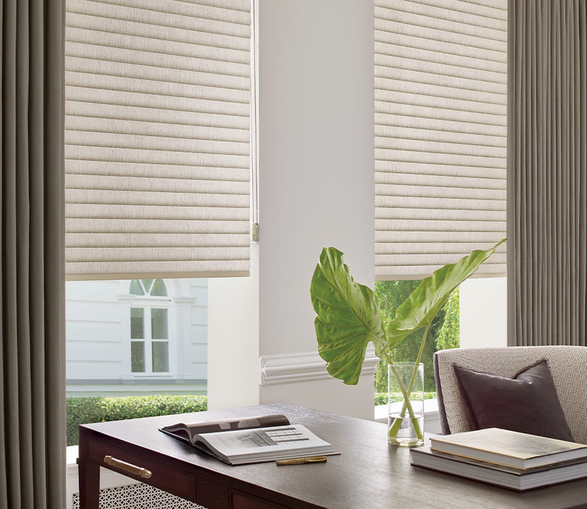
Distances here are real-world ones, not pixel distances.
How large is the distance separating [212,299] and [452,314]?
2942 mm

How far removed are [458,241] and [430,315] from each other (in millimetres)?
1602

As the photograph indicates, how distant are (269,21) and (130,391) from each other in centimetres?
286

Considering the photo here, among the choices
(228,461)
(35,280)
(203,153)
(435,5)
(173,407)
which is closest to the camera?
(228,461)

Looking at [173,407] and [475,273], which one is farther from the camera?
[173,407]

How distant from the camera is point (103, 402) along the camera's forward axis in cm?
455

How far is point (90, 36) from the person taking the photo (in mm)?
2367

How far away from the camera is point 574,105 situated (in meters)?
3.54

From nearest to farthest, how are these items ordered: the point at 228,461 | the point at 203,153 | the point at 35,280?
the point at 228,461 → the point at 35,280 → the point at 203,153

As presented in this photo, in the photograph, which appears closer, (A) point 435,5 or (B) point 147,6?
(B) point 147,6

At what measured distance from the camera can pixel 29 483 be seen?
2105 millimetres

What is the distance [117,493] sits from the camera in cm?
248

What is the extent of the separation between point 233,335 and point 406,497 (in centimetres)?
138

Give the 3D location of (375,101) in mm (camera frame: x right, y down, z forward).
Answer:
(330, -616, 2996)

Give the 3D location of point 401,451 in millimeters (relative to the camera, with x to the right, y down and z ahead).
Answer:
(254, 463, 1750)

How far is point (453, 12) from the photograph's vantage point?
10.7 ft

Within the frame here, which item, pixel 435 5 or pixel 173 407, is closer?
pixel 435 5

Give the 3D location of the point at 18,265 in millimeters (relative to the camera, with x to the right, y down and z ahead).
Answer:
(-784, 33, 2119)

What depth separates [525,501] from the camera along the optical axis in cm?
134

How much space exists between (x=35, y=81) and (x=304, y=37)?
1.00 metres

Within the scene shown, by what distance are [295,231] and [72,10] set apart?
1.03 metres

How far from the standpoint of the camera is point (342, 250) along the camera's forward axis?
108 inches

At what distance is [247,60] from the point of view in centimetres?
265
